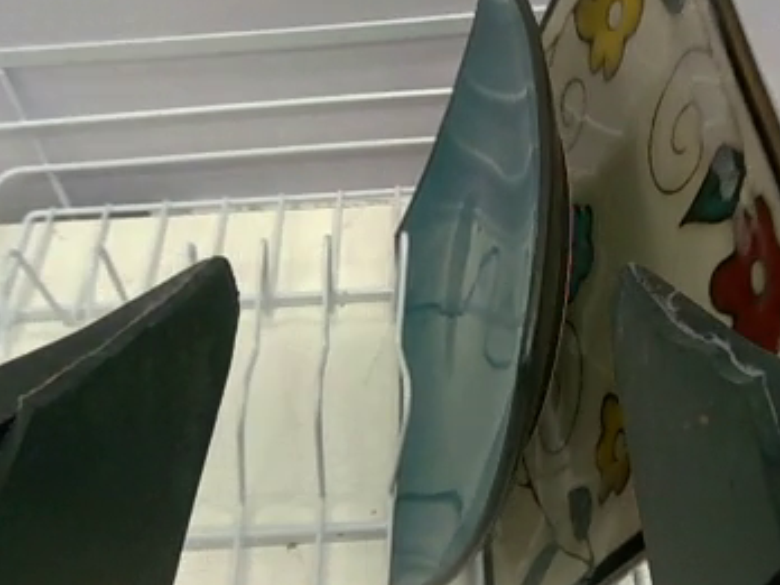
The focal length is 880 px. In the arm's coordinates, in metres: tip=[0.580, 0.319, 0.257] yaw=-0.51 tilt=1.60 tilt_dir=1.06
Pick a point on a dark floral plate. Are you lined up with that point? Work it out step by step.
Dark floral plate: at (509, 153)
Going straight down, the gripper lands at: (468, 528)
Offset right in the picture ≈ 0.016 m
Offset up in the picture ≈ 0.082 m
Picture right, in the arm's axes = (cos(yaw), sin(yaw)) = (cos(-0.51), sin(-0.51)) = (0.873, -0.488)
Picture up, in the arm's axes = (-sin(yaw), cos(yaw)) = (0.488, 0.873)
Move = offset right × picture right + offset up × picture up = 0.016 × (0.873, -0.488) + 0.082 × (0.488, 0.873) = (0.054, 0.064) m
Target = tip + move = (0.580, 0.319) + (0.054, 0.064) = (0.634, 0.383) m
Length of the move = √(0.054² + 0.064²) = 0.084 m
Lined up (within 0.02 m)? 0.084 ≥ 0.02, so no
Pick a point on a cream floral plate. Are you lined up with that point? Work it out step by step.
Cream floral plate: at (684, 175)
Going straight down, the gripper lands at: (468, 528)
Offset right in the picture ≈ 0.063 m
Offset up in the picture ≈ 0.075 m
Picture right, in the arm's axes = (cos(yaw), sin(yaw)) = (cos(-0.51), sin(-0.51)) = (0.873, -0.488)
Picture up, in the arm's axes = (-sin(yaw), cos(yaw)) = (0.488, 0.873)
Move = offset right × picture right + offset up × picture up = 0.063 × (0.873, -0.488) + 0.075 × (0.488, 0.873) = (0.092, 0.035) m
Target = tip + move = (0.580, 0.319) + (0.092, 0.035) = (0.672, 0.354) m
Length of the move = √(0.092² + 0.035²) = 0.098 m
Lined up (within 0.02 m)? 0.098 ≥ 0.02, so no
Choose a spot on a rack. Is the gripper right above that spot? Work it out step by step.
Rack: at (81, 180)
Going straight down, the gripper lands at: (468, 528)
Offset right in the picture ≈ -0.202 m
Offset up in the picture ≈ 0.207 m
Picture right, in the arm's axes = (cos(yaw), sin(yaw)) = (cos(-0.51), sin(-0.51)) = (0.873, -0.488)
Picture up, in the arm's axes = (-sin(yaw), cos(yaw)) = (0.488, 0.873)
Move = offset right × picture right + offset up × picture up = -0.202 × (0.873, -0.488) + 0.207 × (0.488, 0.873) = (-0.075, 0.279) m
Target = tip + move = (0.580, 0.319) + (-0.075, 0.279) = (0.505, 0.598) m
Length of the move = √((-0.075)² + 0.279²) = 0.289 m
Lined up (within 0.02 m)? 0.289 ≥ 0.02, so no
